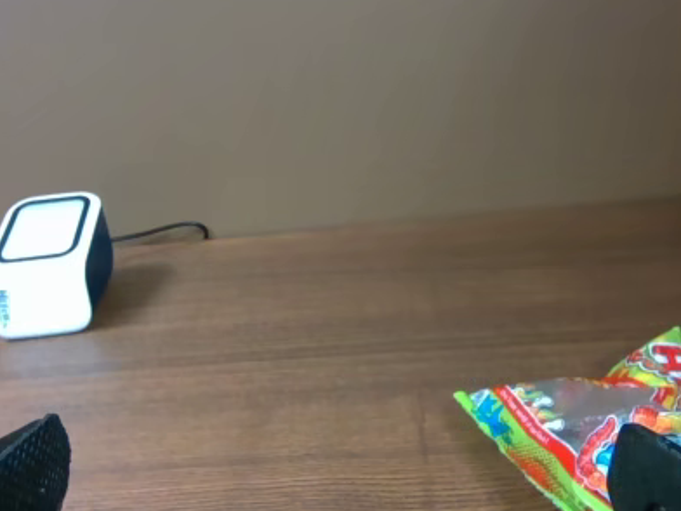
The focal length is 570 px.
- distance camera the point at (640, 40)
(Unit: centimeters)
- Estimated at 56.4 cm.
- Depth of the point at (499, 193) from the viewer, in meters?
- Around 0.632 m.
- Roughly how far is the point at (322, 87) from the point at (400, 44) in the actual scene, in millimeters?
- Somewhere around 88 mm.
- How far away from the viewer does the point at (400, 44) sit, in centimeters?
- Roughly 55.4 cm from the viewpoint.
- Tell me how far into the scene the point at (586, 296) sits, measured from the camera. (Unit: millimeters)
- It's roughly 472 mm from the lens.
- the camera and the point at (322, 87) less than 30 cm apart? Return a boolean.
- false
